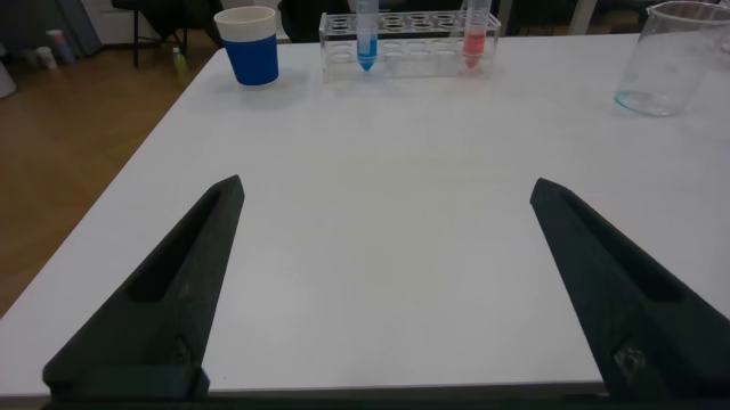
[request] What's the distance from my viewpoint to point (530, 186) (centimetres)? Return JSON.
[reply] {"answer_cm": 34.2}
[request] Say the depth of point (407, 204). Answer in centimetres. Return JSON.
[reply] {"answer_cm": 32.7}
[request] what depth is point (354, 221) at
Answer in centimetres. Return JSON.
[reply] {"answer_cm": 31.2}
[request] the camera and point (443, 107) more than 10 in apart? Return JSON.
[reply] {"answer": true}
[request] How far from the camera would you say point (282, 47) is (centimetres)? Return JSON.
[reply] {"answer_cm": 62.4}
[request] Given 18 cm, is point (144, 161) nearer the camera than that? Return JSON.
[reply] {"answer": false}
